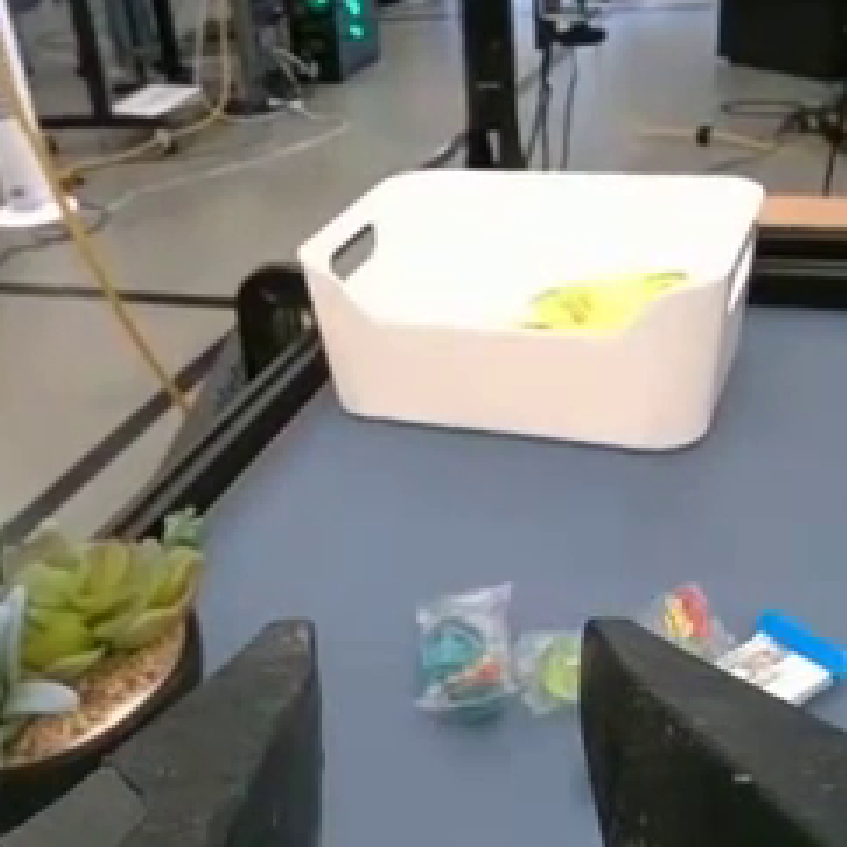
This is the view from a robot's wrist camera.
**Question:** Quick check: the white bin at 488,236 wider than 10 inches? Return a boolean.
**Answer:** False

**Question:** How far are the white bin at 488,236 and the yellow packet at 572,295 from each other?
**Answer:** 2.5 inches.

**Question:** Say the depth of the white bin at 488,236.
**Answer:** 23.3 inches.

**Question:** Depth to the yellow packet at 572,295, please.
**Answer:** 21.9 inches.

